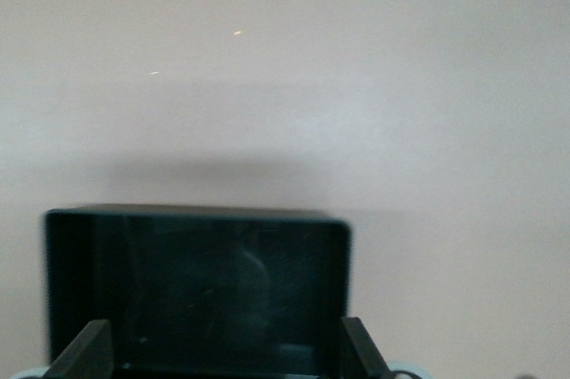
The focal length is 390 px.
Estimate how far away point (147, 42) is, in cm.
48.1
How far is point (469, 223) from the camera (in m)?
0.467
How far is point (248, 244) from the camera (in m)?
0.468
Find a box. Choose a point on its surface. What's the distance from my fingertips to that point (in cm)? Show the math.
Where the fingertips would meet: pixel (226, 324), depth ≈ 16.4 cm
Box: pixel (221, 301), depth ≈ 47.8 cm
Forward = object depth − fingertip depth = 47.8 − 16.4 = 31.4 cm
Right of the fingertips ≈ -2.6 cm
Down from the fingertips ≈ 8.6 cm
Straight-line distance = √(forward² + right² + down²) = √(31.4² + (-2.6)² + 8.6²) = 32.7 cm
